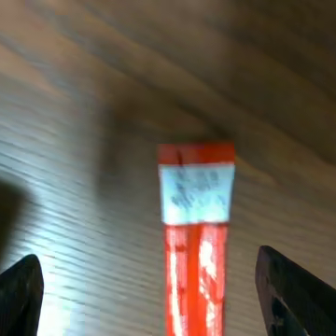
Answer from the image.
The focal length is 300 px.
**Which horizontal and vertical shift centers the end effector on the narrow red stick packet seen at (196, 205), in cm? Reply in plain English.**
2.4 cm to the right and 0.1 cm up to line up with the narrow red stick packet seen at (196, 205).

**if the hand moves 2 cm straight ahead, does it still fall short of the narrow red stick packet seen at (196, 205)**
yes

